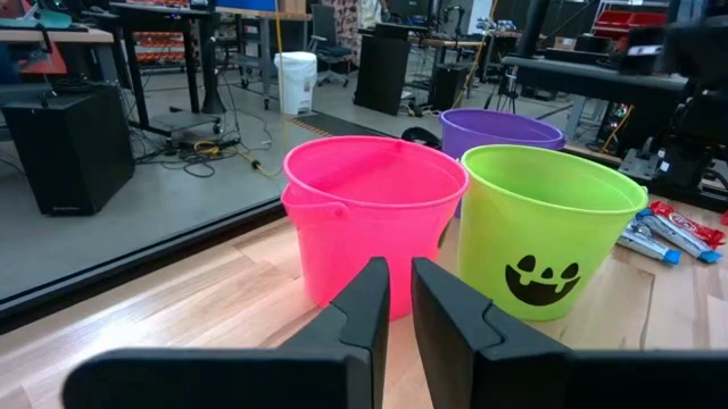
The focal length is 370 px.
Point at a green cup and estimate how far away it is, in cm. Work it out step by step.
Location: (516, 253)
Endpoints: (469, 173), (597, 266)
Size in pixels = √((597 − 469)² + (266 − 173)²) = 158 px
Real size ≈ 12.1 cm
Depth = focal length × real size ÷ size in pixels = 370 × 12.1 ÷ 158 = 28.3 cm
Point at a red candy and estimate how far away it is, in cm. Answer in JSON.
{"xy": [709, 234], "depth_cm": 45.7}
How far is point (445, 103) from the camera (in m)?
4.857
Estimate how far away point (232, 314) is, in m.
0.294
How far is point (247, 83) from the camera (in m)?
5.008
